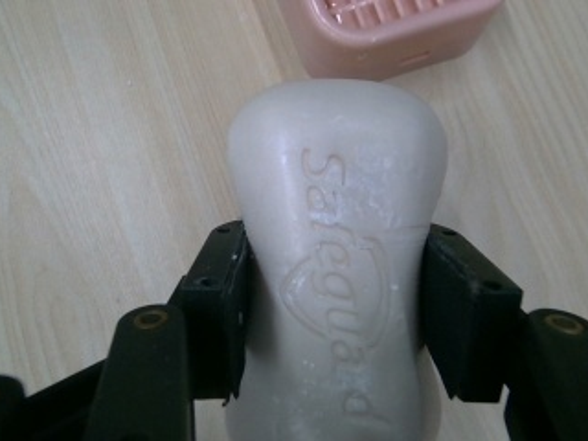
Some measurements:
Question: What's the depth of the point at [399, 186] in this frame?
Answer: 70 millimetres

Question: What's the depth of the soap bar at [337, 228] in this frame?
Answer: 69 millimetres

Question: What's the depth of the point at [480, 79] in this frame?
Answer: 182 millimetres

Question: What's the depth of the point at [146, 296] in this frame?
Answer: 165 millimetres

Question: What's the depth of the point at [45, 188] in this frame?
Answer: 169 millimetres

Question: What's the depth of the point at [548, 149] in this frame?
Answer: 179 millimetres

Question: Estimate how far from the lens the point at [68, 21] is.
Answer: 180 millimetres

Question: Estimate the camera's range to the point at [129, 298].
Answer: 165 millimetres

